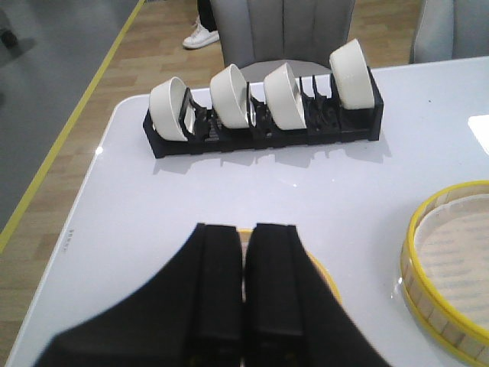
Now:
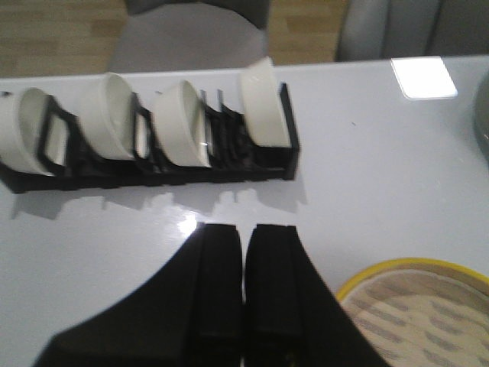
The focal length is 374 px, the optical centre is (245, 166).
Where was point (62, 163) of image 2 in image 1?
[193, 132]
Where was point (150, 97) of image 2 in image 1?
[254, 94]
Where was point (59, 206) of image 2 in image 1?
[188, 166]
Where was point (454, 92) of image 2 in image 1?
out of view
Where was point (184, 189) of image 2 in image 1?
[284, 151]
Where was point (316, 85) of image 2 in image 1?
[393, 78]
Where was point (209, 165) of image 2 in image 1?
[307, 128]
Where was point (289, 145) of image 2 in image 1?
[373, 105]
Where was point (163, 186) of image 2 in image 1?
[267, 149]
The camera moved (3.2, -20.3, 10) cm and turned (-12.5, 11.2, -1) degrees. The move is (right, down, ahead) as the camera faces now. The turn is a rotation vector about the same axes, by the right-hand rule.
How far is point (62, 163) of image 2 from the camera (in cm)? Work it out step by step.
Match in image 1: (193, 132)
Lens distortion: small
Corrected for the turn = (193, 132) rotated by (12.5, -11.2, 1) degrees = (112, 41)
Parallax in y = 41 - 163 = -122 px
Pixels from centre = 41 - 166 = -125 px
Depth = (focal length * move down - pixels from centre * move ahead) / parallax = (374 * (-20.3) - (-125) * 10) / (-122) = (-7592.2 - (-1250)) / (-122) = -6342.2 / (-122) = 52.0 cm
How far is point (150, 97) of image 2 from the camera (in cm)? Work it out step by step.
Match in image 1: (254, 94)
Lens distortion: small
Corrected for the turn = (254, 94) rotated by (12.5, -11.2, 1) degrees = (180, 2)
Parallax in y = 2 - 97 = -95 px
Pixels from centre = 2 - 166 = -164 px
Depth = (focal length * move down - pixels from centre * move ahead) / parallax = (374 * (-20.3) - (-164) * 10) / (-95) = (-7592.2 - (-1640)) / (-95) = -5952.2 / (-95) = 62.7 cm
